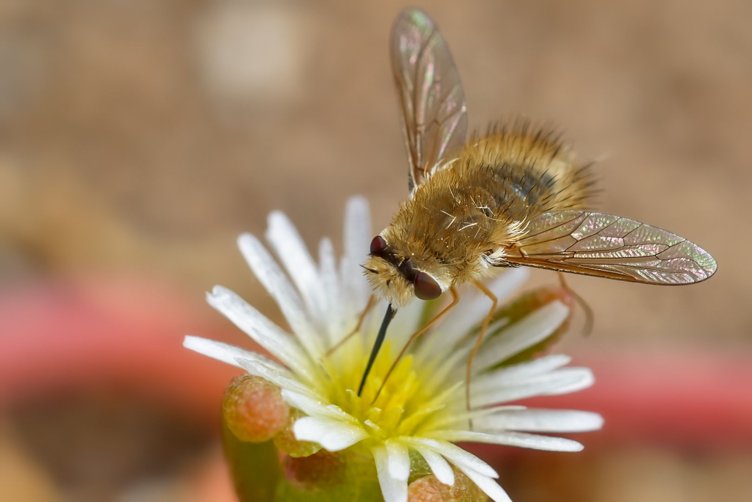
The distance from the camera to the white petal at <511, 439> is 4 centimeters.
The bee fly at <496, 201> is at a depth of 5 centimeters.
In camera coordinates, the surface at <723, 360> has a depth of 7 centimeters.
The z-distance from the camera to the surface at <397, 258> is 5 centimeters.
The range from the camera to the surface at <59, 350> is 6 centimeters.
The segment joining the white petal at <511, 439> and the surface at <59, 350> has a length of 3 centimeters.
